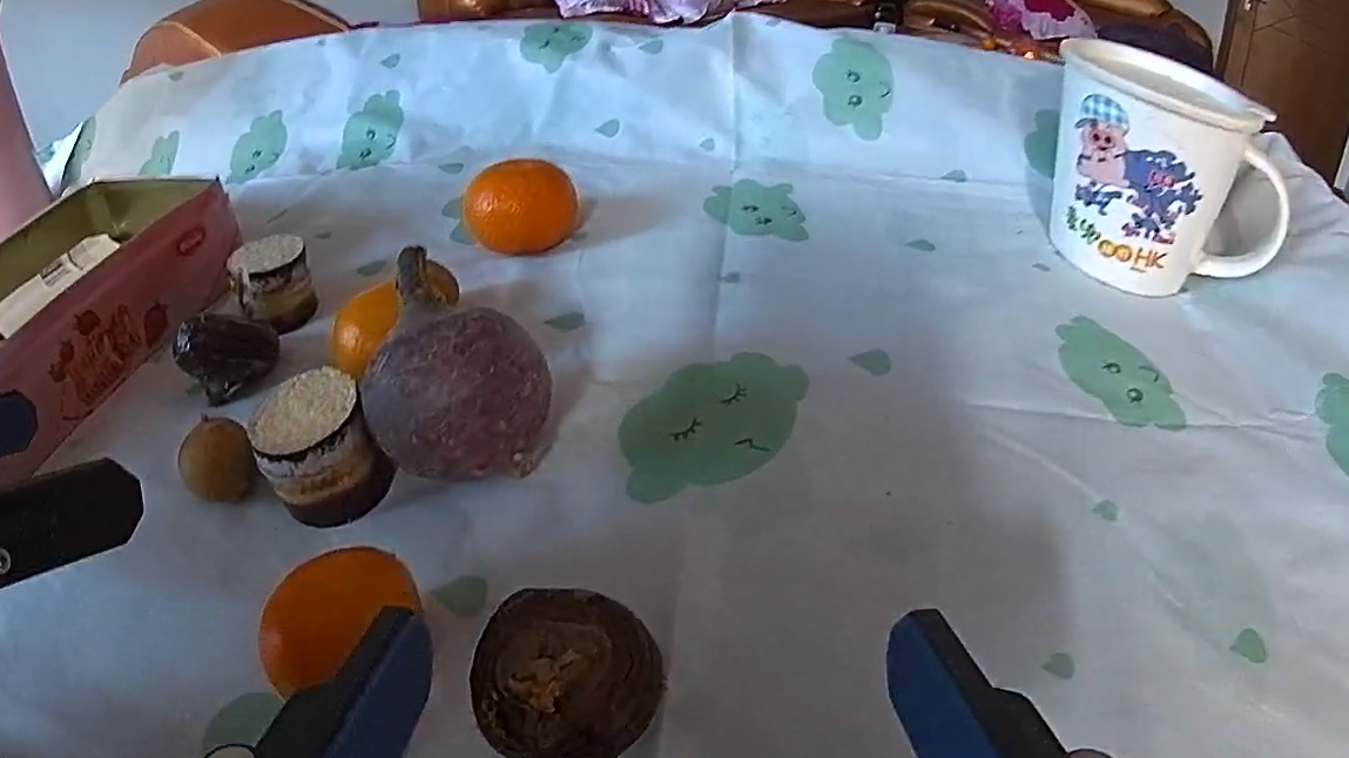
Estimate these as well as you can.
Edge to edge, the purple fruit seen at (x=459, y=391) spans 5 cm.
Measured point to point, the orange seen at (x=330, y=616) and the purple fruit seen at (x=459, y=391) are 6 cm apart.
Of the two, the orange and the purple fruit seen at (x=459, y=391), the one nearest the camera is the orange.
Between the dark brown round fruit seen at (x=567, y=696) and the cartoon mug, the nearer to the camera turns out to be the dark brown round fruit.
